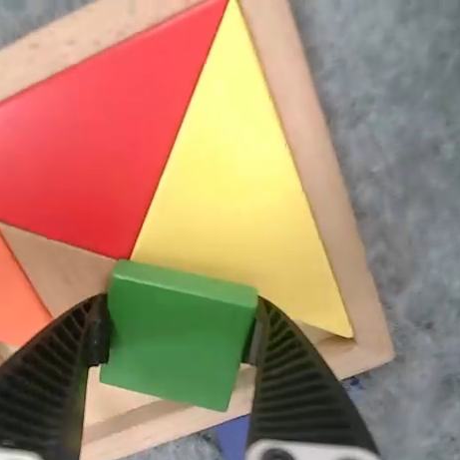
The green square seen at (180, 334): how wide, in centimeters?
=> 3.6 centimeters
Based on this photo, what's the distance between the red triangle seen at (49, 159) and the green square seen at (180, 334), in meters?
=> 0.057 meters
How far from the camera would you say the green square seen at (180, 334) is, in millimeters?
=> 119 millimeters
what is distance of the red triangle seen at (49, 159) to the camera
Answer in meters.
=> 0.116 meters
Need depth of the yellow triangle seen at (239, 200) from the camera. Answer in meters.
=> 0.120 meters
